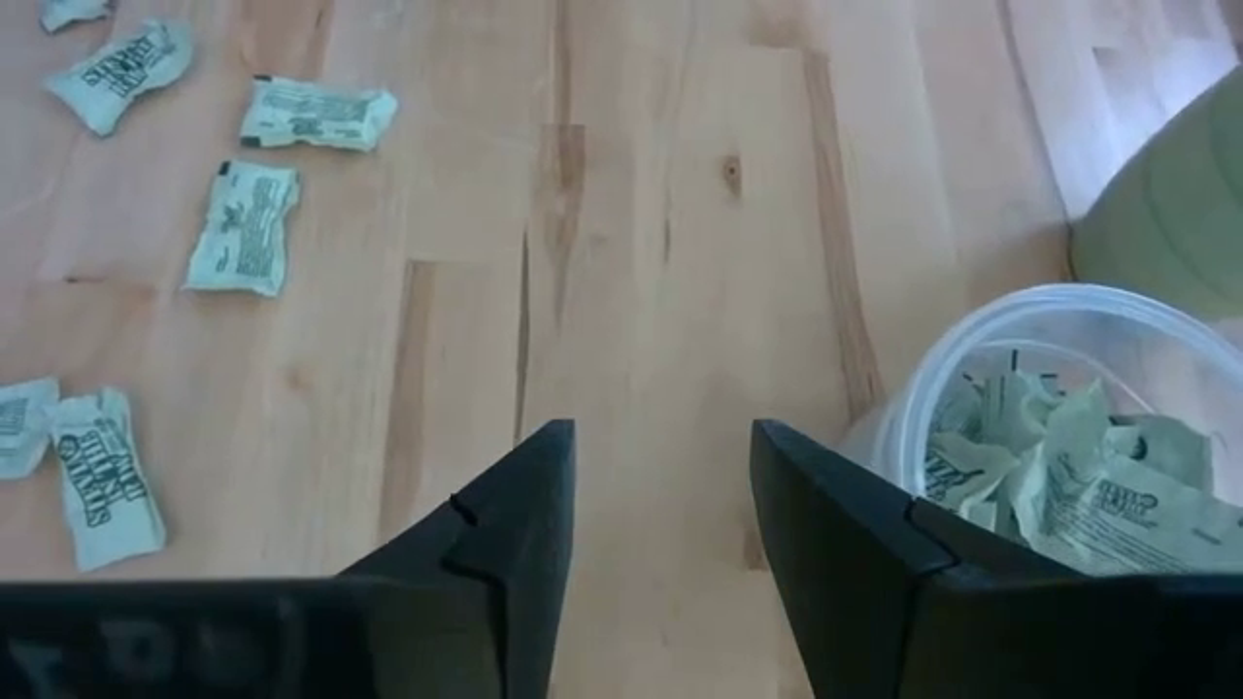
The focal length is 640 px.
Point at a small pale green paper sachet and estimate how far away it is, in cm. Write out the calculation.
Location: (239, 251)
Opposite edges: (206, 223), (284, 236)
Apparent span = √((284 − 206)² + (236 − 223)²) = 79 px
True span ≈ 2.9 cm
Depth = focal length × true span ÷ apparent span = 640 × 2.9 ÷ 79 = 23.5 cm
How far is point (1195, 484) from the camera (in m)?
0.156
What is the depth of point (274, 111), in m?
0.248
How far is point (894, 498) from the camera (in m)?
0.078
